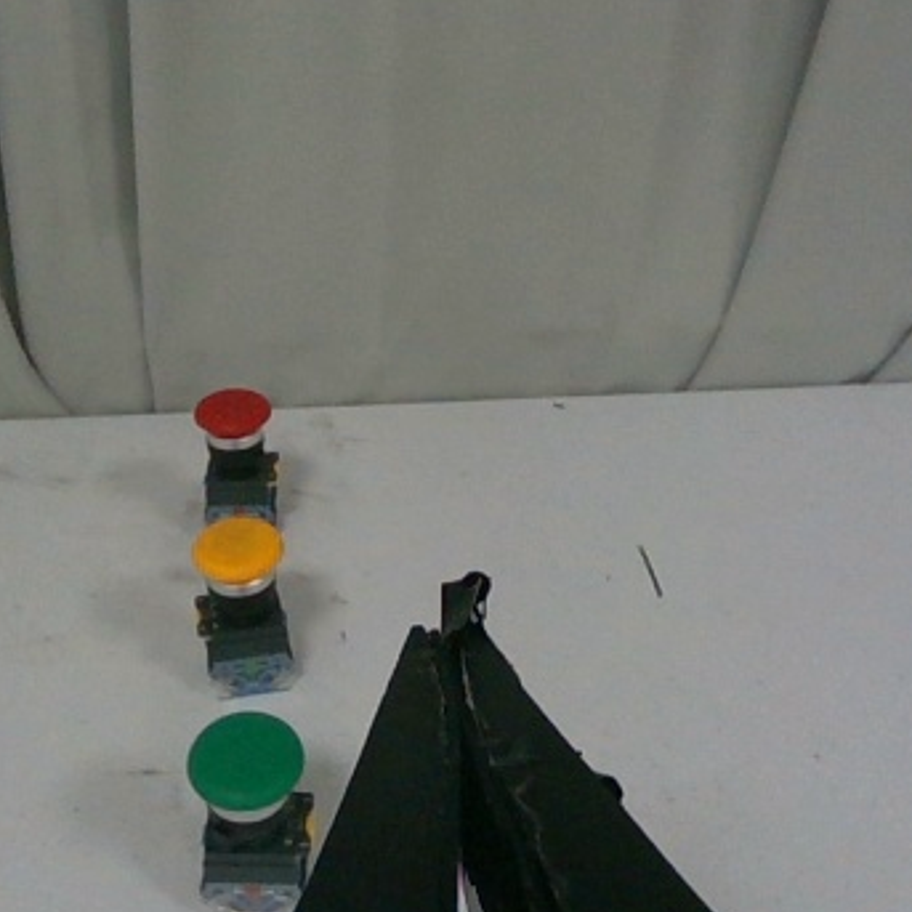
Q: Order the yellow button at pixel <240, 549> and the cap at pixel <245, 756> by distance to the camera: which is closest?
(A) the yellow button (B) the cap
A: B
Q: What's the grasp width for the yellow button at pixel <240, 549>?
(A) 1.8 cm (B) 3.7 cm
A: B
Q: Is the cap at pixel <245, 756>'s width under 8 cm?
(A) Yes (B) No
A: A
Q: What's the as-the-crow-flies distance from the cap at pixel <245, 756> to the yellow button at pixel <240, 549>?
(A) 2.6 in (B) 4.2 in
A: B
